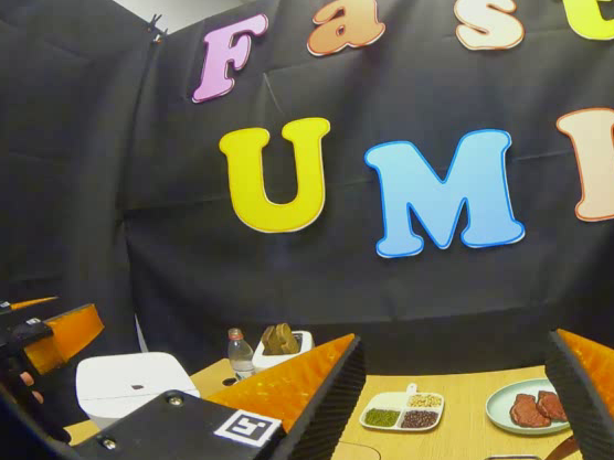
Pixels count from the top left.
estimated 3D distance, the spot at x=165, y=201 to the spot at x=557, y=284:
116.1 centimeters.
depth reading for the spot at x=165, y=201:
111.8 centimeters.
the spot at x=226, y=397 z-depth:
10.6 centimeters.
